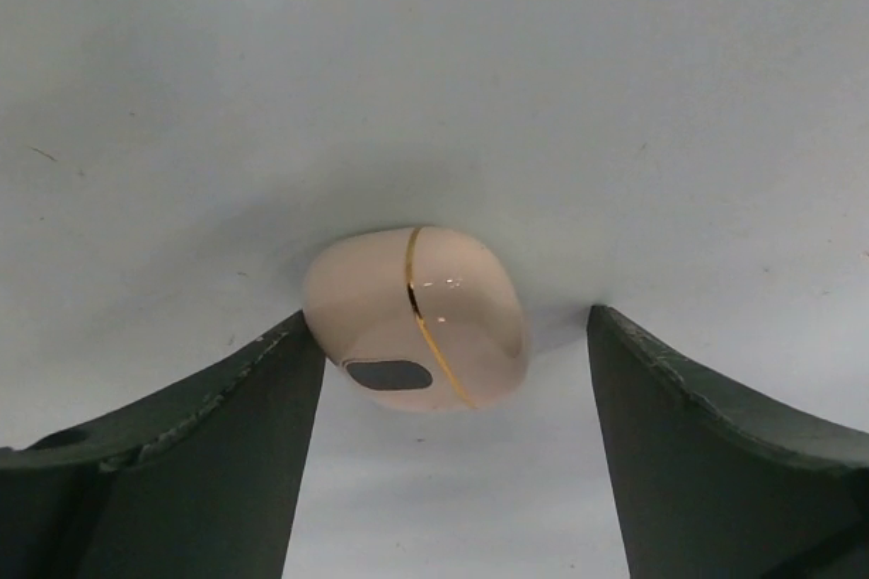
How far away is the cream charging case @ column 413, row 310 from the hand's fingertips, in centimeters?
2.4 cm.
